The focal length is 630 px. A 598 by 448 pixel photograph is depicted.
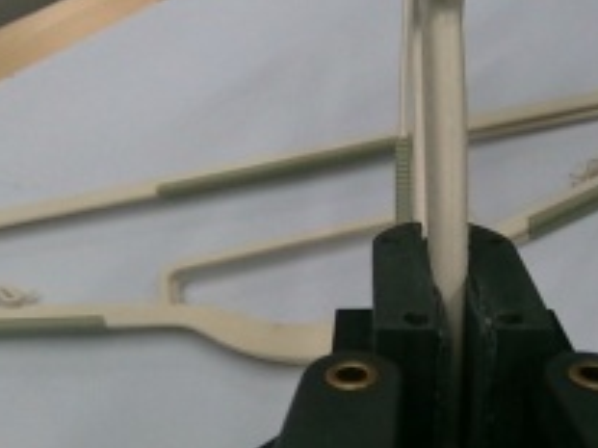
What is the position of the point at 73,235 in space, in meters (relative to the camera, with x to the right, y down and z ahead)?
(-0.113, 0.006, 0.334)

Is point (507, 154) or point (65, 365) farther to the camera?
point (507, 154)

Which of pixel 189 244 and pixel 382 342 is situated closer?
pixel 382 342

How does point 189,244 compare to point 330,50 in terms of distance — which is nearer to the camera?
point 189,244

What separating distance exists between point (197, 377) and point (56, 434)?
0.06 meters

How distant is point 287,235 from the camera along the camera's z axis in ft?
1.05

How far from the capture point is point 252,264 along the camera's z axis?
1.017 ft

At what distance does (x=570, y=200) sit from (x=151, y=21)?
31.5cm

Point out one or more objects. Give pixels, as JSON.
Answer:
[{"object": "flat hanger", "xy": [252, 241]}]

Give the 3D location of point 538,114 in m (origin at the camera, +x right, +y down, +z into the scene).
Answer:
(0.140, -0.064, 0.354)

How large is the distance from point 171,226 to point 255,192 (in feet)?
0.15

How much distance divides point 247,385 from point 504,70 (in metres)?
0.26

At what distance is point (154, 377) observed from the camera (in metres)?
0.28

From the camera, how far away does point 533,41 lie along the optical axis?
41.0cm

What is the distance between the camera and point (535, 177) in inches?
12.94

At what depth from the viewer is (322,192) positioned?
337mm

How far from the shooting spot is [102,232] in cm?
33.3

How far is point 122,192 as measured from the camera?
34.4 centimetres
